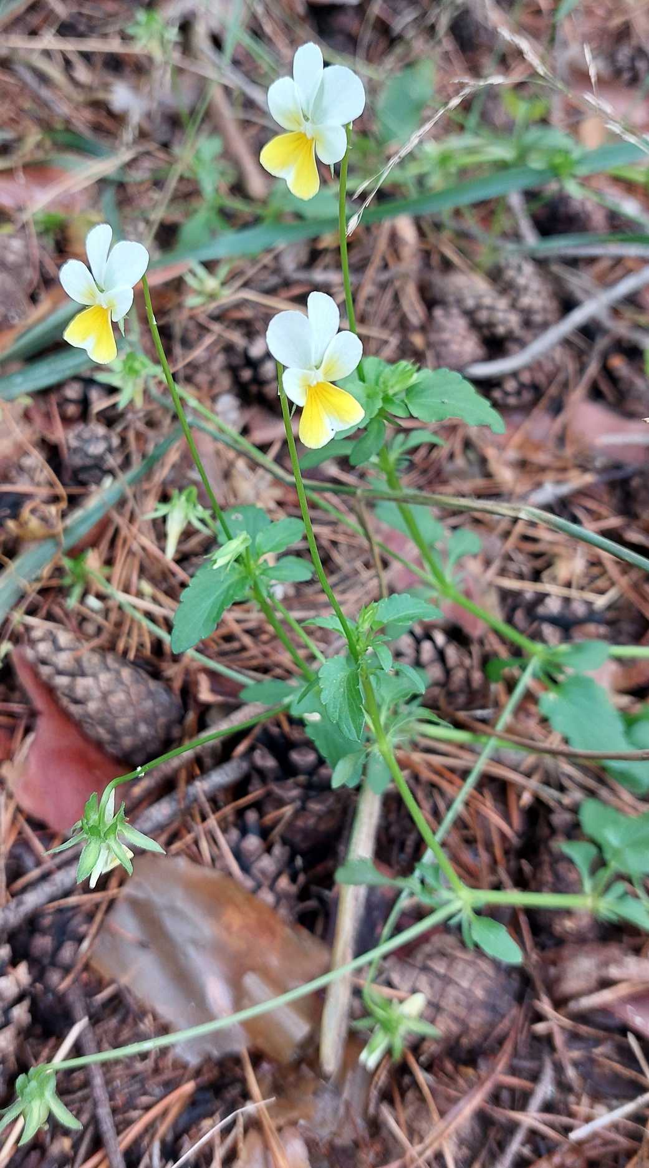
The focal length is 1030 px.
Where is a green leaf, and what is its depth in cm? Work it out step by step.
Position in the image: (451, 401)
Endpoints: (411, 386), (503, 422)
Size in the image = sqrt((503 - 411)**2 + (422 - 386)**2) = 99 px
True size ~ 1.8 cm
Distance from the camera = focal length * true size / size in the image = 1030 * 1.8 / 99 = 18.7 cm
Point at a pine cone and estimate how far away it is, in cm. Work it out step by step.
Position in the image: (105, 694)
Endpoints: (27, 632), (167, 742)
Size in the image = sqrt((167 - 27)**2 + (742 - 632)**2) = 178 px
True size ~ 3.8 cm
Distance from the camera = focal length * true size / size in the image = 1030 * 3.8 / 178 = 22.0 cm
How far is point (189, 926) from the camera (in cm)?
20.7
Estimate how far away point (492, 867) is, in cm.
22.6
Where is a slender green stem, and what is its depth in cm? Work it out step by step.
Position in the image: (267, 1003)
Endpoints: (47, 1066), (457, 909)
Size in the image = sqrt((457 - 47)**2 + (1066 - 909)**2) = 439 px
True size ~ 7.9 cm
Distance from the camera = focal length * true size / size in the image = 1030 * 7.9 / 439 = 18.5 cm
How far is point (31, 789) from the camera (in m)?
0.215
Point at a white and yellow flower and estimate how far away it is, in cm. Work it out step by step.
Position in the image: (310, 119)
Endpoints: (291, 191), (319, 49)
Size in the image = sqrt((319 - 291)**2 + (191 - 49)**2) = 145 px
True size ~ 2.4 cm
Distance from the camera = focal length * true size / size in the image = 1030 * 2.4 / 145 = 17.0 cm
